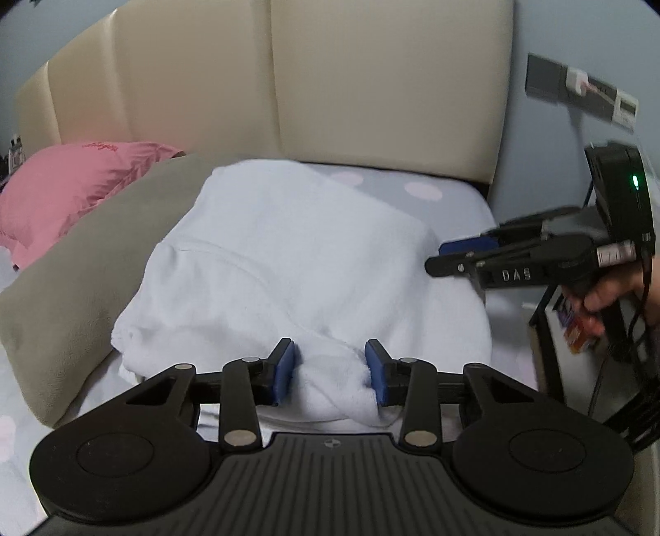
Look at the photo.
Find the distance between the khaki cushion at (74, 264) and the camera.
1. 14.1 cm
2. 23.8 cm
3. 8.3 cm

2. 23.8 cm

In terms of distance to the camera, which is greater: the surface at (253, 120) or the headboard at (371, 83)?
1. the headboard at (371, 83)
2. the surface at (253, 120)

2. the surface at (253, 120)

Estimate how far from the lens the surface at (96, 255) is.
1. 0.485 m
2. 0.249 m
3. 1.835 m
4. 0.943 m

2. 0.249 m

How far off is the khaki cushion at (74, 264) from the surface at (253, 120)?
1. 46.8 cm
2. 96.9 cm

1. 46.8 cm

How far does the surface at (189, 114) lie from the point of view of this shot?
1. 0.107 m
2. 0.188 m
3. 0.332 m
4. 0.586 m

4. 0.586 m

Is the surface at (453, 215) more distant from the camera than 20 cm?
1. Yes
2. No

1. Yes

